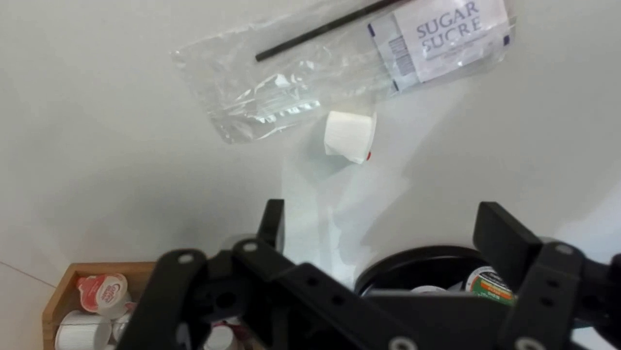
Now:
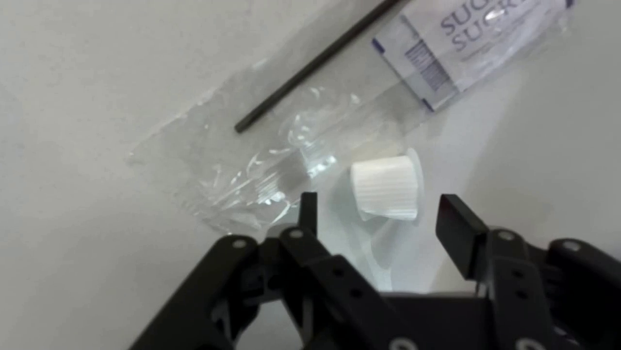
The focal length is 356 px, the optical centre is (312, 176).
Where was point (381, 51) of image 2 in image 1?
[372, 35]
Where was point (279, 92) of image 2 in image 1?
[293, 41]
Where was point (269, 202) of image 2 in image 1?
[263, 121]
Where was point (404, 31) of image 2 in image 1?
[391, 26]
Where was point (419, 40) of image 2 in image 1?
[400, 35]
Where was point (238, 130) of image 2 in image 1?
[257, 59]
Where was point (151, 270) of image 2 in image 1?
[162, 146]
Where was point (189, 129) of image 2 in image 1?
[223, 47]
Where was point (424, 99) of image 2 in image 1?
[394, 80]
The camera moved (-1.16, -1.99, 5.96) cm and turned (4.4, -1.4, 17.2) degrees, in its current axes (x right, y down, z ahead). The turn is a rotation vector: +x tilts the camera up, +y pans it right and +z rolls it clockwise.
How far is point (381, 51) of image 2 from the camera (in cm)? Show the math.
In image 1: (372, 35)
Lens distortion: small
With the camera's turn undone = (372, 35) rotated by (-4.4, 1.4, -17.2) degrees = (340, 53)
Shift in x = 340 − 381 = -41 px
Pixels from centre = 340 − 312 = 28 px
Depth = (focal length × move right − pixels from centre × move ahead) ÷ shift = (356 × (-1.16) − 28 × 5.96) ÷ (-41) = (-412.96 − 166.88) ÷ (-41) = -579.84 ÷ (-41) = 14.1 cm
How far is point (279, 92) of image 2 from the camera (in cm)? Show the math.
In image 1: (293, 41)
Lens distortion: small
With the camera's turn undone = (293, 41) rotated by (-4.4, 1.4, -17.2) degrees = (268, 81)
Shift in x = 268 − 279 = -11 px
Pixels from centre = 268 − 312 = -44 px
Depth = (focal length × move right − pixels from centre × move ahead) ÷ shift = (356 × (-1.16) − (-44) × 5.96) ÷ (-11) = (-412.96 − (-262.24)) ÷ (-11) = -150.72 ÷ (-11) = 13.7 cm
